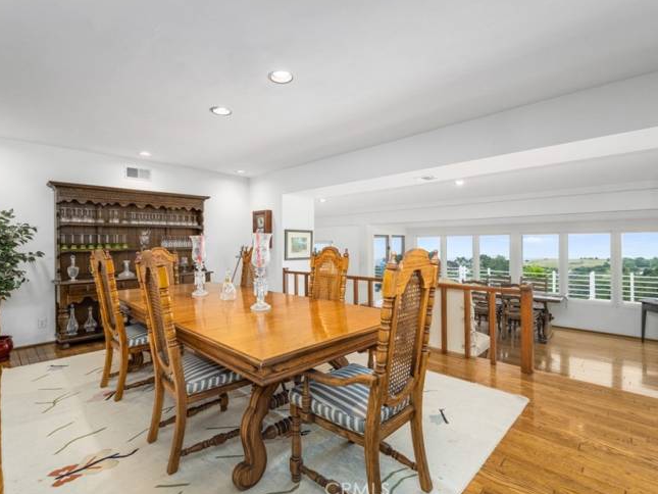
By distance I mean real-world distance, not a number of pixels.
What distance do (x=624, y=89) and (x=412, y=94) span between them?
59.7 inches

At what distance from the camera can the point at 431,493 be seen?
5.46 ft

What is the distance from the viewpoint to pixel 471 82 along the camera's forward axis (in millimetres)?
2544

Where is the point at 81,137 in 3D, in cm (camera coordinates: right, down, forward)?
(-283, -125, 372)

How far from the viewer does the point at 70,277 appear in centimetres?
402

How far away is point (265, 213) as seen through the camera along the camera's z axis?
18.2 feet

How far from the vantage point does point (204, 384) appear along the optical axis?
6.09ft

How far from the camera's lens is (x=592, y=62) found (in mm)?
2305

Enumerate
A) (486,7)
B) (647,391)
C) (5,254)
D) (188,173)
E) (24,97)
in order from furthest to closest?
1. (188,173)
2. (647,391)
3. (5,254)
4. (24,97)
5. (486,7)

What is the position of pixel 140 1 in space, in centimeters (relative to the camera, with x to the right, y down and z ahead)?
(-94, -122, 163)

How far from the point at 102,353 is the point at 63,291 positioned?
36.9 inches

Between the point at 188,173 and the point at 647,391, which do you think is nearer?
the point at 647,391

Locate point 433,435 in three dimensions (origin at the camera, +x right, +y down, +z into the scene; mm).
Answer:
(653, 1191, 2173)

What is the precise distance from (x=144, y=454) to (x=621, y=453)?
2.77 m

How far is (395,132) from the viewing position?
143 inches

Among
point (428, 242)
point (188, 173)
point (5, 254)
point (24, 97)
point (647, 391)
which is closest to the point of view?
point (24, 97)

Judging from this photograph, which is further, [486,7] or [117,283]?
[117,283]

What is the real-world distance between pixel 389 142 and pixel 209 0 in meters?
2.67

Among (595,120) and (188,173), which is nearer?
(595,120)

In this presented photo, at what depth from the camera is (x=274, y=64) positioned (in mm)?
2248

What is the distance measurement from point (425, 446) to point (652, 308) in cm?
692

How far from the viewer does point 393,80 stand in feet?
8.20

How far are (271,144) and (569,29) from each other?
2.93m
